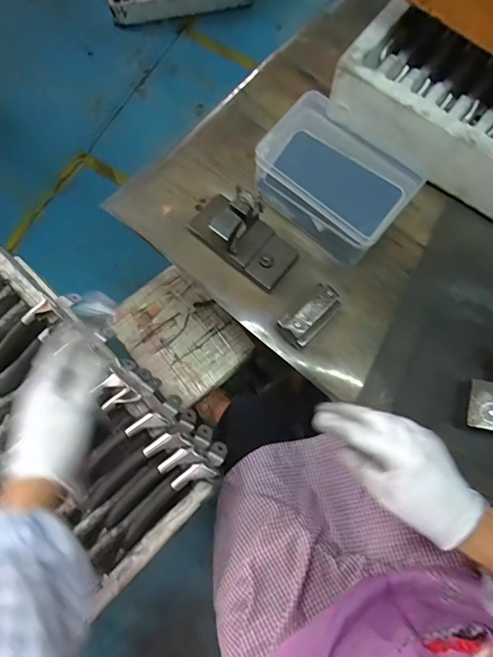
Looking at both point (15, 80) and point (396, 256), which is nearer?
point (396, 256)

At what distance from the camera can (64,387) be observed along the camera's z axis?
15.03 inches

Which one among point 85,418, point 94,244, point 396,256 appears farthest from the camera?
point 94,244

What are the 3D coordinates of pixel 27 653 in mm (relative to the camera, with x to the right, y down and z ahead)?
(-156, 232, 302)

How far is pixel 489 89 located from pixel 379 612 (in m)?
0.62

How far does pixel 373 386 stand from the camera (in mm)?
511

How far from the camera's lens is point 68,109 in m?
1.59

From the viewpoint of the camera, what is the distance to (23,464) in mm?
345

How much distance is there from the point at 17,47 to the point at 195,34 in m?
0.70

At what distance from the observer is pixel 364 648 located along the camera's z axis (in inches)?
15.45

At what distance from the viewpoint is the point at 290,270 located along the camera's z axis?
0.53 meters

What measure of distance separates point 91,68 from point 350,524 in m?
1.96

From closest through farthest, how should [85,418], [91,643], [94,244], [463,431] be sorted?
[85,418], [463,431], [91,643], [94,244]

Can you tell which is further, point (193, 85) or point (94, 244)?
point (193, 85)

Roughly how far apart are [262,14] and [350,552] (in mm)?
1919

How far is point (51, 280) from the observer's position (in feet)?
4.37

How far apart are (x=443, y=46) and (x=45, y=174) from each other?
1.42 m

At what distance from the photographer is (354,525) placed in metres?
0.56

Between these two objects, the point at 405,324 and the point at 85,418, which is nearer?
the point at 85,418

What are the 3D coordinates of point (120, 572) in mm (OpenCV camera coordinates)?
(-153, 296, 513)

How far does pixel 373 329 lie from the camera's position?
0.52m

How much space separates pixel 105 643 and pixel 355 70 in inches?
53.54

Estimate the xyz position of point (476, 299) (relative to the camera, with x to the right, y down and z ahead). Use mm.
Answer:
(289, -37, 532)
